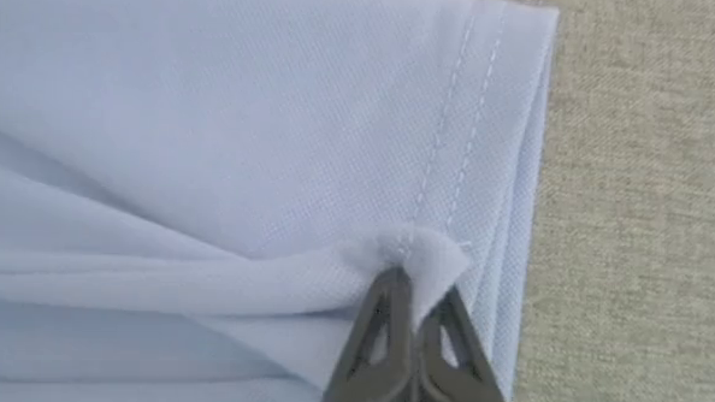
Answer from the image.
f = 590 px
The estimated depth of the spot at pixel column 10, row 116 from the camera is 14 centimeters.
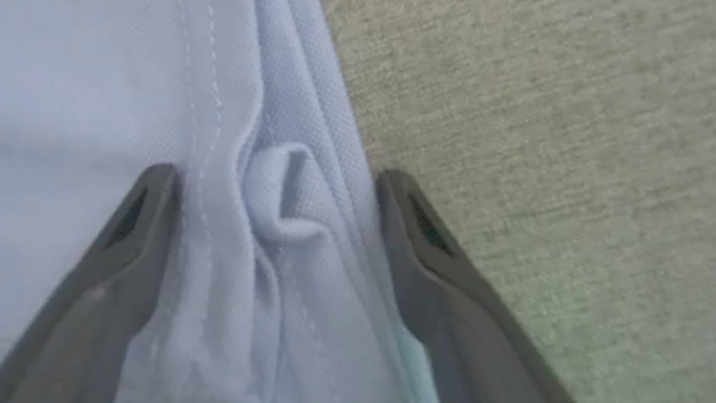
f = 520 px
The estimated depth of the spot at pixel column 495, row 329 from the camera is 8 centimeters.
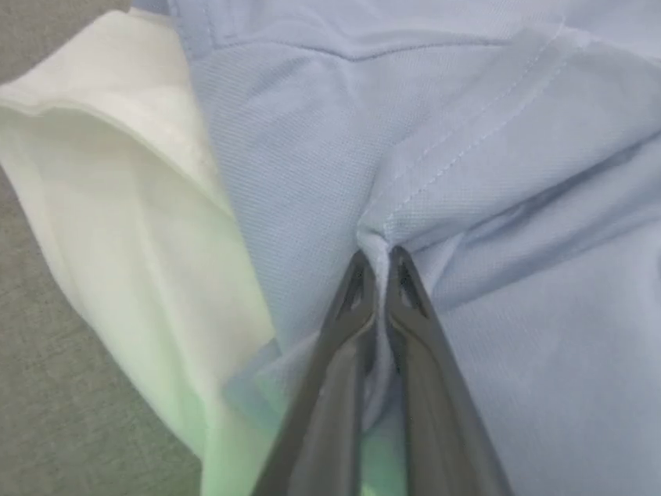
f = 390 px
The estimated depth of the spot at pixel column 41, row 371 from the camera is 12 centimeters.
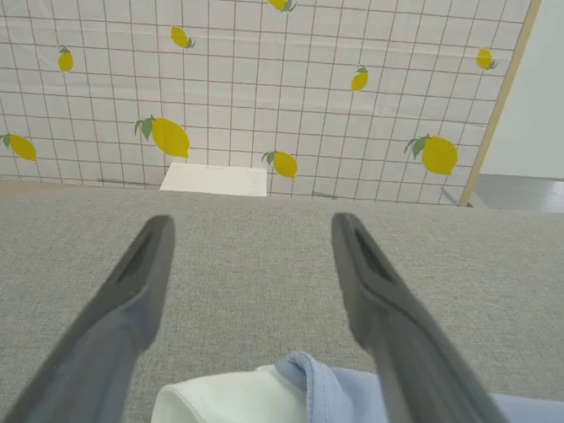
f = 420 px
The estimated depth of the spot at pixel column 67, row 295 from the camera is 27 centimeters.
